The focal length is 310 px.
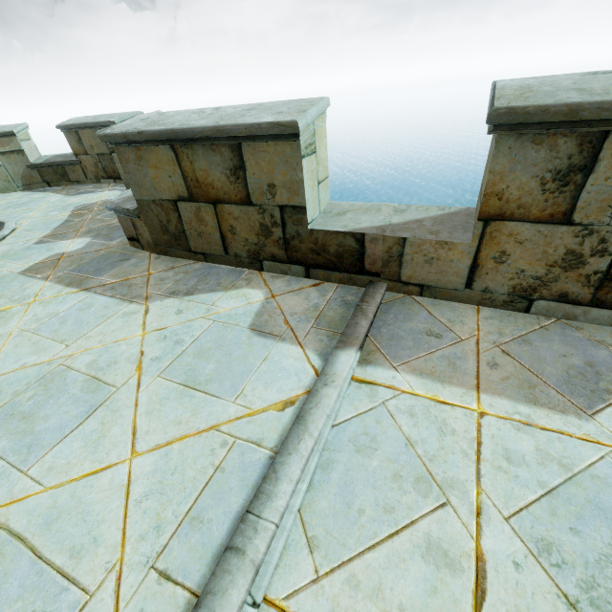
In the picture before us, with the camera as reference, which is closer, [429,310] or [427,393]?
[427,393]

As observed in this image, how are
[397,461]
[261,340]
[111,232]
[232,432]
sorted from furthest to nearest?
[111,232]
[261,340]
[232,432]
[397,461]

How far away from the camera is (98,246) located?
4.61m

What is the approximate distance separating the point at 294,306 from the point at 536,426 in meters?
1.95

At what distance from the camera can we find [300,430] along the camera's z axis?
5.71 feet

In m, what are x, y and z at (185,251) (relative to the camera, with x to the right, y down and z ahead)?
(-1.51, -0.69, 3.86)

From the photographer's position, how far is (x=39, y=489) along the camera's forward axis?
1703 mm

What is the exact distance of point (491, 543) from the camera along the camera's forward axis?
1.33 metres

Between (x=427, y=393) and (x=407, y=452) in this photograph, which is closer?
(x=407, y=452)

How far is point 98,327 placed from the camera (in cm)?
291

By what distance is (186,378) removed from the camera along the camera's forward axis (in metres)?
2.28

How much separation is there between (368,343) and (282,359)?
68 cm

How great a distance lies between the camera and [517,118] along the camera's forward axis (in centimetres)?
181

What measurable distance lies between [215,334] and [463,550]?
84.4 inches

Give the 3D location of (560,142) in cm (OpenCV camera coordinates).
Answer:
(153, -98, 184)

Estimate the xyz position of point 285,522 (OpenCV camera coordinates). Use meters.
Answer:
(-0.09, 0.99, 1.40)

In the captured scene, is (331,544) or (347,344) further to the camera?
(347,344)

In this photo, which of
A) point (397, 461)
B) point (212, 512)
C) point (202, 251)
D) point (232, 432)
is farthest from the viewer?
point (202, 251)

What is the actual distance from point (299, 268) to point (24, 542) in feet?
8.80

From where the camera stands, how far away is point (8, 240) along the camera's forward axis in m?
5.22

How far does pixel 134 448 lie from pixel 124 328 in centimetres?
137

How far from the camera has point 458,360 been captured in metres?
2.17

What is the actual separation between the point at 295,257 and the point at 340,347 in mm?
1293
